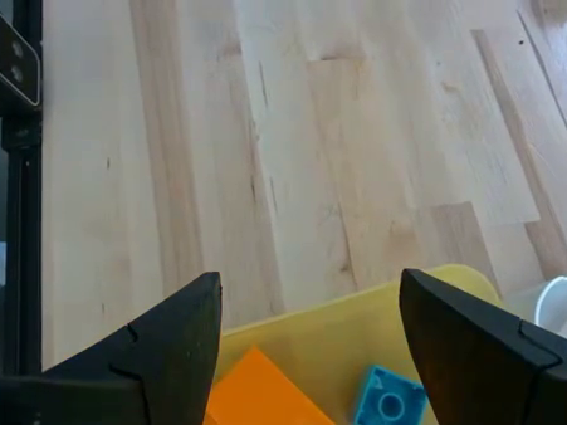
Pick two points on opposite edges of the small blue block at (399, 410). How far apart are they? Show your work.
Physical span ≈ 3.4 cm
Edges: (360, 394), (421, 420)
Span in the image = √((421 − 360)² + (420 − 394)²) = 66 px
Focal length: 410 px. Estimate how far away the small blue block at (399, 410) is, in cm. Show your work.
Depth = focal length × physical span ÷ span in the image = 410 × 3.4 ÷ 66 = 21.1 cm
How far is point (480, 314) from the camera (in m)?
0.078
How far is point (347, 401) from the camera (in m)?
0.229
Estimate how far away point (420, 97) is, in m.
0.292
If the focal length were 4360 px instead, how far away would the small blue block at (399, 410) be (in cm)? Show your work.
Depth = focal length × physical span ÷ span in the image = 4360 × 3.4 ÷ 66 = 224.6 cm
